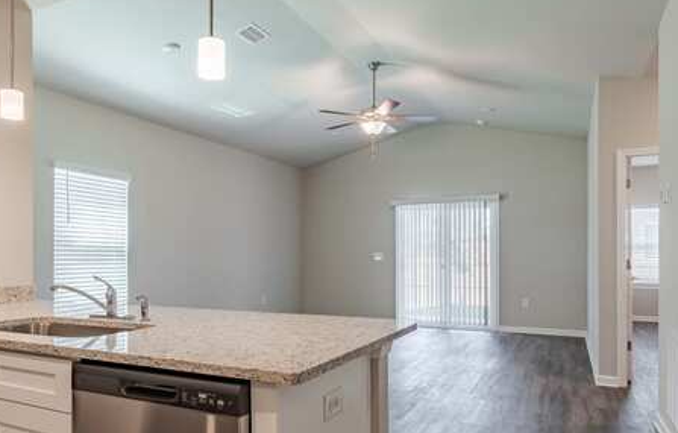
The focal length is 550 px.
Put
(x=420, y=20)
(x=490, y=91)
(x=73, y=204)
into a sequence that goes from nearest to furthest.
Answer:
(x=420, y=20) < (x=73, y=204) < (x=490, y=91)

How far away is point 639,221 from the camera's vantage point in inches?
386

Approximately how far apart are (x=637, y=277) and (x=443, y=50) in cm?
669

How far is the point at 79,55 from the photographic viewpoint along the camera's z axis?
473 cm

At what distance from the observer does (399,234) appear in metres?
9.25

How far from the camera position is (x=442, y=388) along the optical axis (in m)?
4.74

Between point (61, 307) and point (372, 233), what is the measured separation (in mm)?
6951

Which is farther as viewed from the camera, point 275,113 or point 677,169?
point 275,113

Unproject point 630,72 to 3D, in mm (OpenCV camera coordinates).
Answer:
(2415, -1188, 4799)

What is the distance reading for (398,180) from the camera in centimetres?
931

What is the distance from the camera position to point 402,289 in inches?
362

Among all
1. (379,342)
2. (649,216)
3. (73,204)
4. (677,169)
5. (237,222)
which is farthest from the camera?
(649,216)

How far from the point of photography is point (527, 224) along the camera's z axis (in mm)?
8409

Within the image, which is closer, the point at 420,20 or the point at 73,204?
the point at 420,20

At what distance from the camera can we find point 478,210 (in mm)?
8735

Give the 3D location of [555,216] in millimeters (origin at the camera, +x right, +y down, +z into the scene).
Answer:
(3171, 16, 8251)

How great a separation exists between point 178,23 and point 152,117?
2.21 metres

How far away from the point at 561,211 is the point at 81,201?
650cm

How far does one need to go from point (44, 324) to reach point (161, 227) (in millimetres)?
4373

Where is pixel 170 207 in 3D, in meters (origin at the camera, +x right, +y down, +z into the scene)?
(-2.13, -0.11, 6.78)

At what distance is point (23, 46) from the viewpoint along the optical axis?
3.14 m

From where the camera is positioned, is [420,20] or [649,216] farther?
[649,216]

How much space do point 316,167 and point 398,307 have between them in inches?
114
